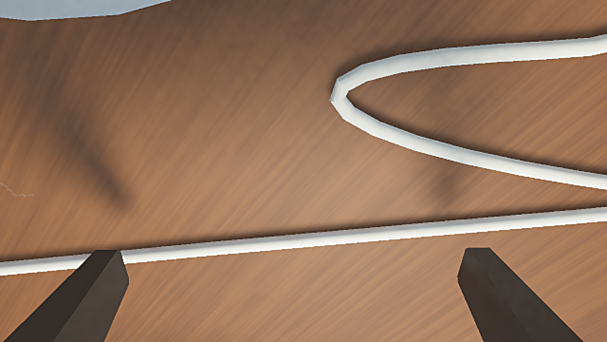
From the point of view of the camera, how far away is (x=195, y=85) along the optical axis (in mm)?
92

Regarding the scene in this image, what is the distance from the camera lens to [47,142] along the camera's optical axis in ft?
0.323

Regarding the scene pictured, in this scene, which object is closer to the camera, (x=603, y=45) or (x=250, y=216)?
(x=603, y=45)

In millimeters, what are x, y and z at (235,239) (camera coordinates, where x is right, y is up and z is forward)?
(-21, -21, 115)

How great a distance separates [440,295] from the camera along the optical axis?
131mm

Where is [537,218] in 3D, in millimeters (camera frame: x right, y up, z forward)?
(69, -14, 110)

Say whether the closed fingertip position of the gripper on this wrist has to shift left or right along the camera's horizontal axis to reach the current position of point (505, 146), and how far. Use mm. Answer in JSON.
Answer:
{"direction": "right", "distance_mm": 57}

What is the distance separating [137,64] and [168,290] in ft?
0.249

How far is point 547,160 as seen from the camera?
0.104 metres

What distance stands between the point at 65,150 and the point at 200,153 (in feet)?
0.117

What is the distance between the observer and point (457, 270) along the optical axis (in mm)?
125

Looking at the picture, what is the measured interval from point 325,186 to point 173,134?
44 millimetres

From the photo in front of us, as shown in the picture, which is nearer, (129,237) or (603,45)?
(603,45)

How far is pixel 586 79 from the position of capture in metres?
0.093

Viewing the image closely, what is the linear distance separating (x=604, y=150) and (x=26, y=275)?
179mm

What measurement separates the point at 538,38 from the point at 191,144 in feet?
0.293

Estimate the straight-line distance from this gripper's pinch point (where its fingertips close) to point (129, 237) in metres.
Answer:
0.054

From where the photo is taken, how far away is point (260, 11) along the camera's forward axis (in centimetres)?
8.4

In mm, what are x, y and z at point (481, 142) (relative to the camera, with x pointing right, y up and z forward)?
(48, 8, 101)

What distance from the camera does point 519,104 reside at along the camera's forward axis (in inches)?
3.77

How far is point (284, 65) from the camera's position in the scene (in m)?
0.090

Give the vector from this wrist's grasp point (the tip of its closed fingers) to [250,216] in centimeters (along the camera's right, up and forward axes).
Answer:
(-1.4, 1.1, 1.4)

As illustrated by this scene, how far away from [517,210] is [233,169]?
3.36 inches
